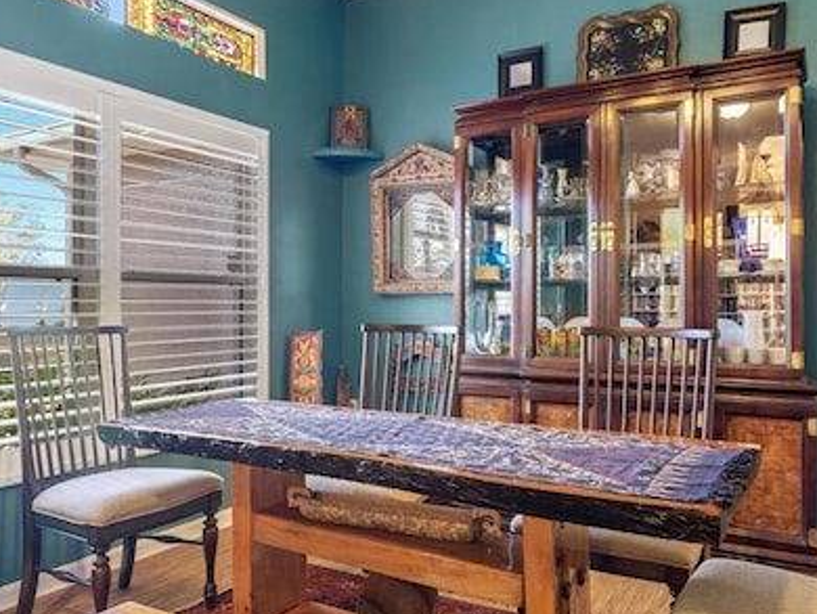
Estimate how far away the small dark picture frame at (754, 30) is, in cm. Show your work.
Edge pixels: (723, 29), (786, 29)
Real size ~ 30.2 cm
Size in pixels = 786 - 723 = 63 px
Focal length ~ 630 px
Distance = focal length * real size / size in pixels = 630 * 30.2 / 63 = 302.0 cm
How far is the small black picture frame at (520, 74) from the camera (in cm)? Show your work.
Edge pixels: (520, 49), (520, 93)
Real size ~ 25.2 cm
Size in pixels = 93 - 49 = 44 px
Distance = focal length * real size / size in pixels = 630 * 25.2 / 44 = 360.8 cm
